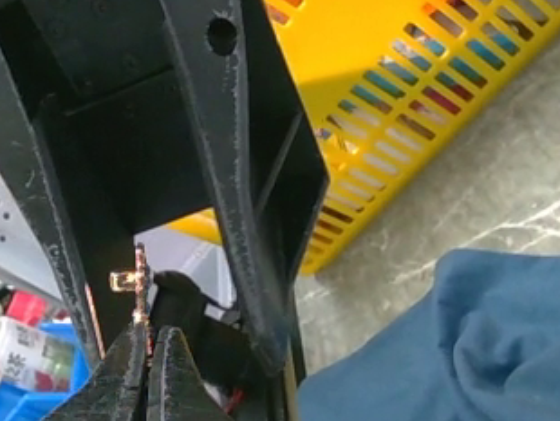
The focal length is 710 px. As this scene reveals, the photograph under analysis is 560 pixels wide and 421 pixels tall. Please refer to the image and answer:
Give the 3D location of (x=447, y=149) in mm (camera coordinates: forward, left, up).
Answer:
(630, -139, 51)

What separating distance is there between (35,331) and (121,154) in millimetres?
902

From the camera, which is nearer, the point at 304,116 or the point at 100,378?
the point at 100,378

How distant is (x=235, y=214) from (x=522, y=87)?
18.62 inches

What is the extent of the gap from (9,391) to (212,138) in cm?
113.2

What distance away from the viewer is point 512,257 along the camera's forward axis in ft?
1.627

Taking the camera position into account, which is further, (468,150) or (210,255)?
(210,255)

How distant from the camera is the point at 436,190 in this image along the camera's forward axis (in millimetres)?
613

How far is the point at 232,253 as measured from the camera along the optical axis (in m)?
0.169

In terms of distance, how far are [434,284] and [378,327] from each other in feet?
0.308

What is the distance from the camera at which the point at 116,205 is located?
22.3 centimetres

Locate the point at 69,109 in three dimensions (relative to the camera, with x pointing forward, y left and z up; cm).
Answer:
(21.0, 6.3, 3.1)

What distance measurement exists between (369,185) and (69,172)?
467mm

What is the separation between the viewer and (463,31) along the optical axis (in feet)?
1.842

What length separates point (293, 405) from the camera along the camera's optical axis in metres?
0.634

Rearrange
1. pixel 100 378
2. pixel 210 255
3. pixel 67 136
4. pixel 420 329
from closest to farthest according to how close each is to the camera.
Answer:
pixel 100 378 < pixel 67 136 < pixel 420 329 < pixel 210 255

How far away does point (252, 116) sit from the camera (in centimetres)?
21.0

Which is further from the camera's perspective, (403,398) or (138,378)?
(403,398)

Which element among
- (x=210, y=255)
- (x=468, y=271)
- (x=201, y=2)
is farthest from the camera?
(x=210, y=255)

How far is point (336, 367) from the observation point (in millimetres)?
599

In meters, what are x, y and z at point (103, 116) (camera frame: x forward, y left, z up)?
(0.212, 0.053, 0.028)

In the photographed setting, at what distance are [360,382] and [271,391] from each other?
124 millimetres

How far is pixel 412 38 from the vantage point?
0.559 m
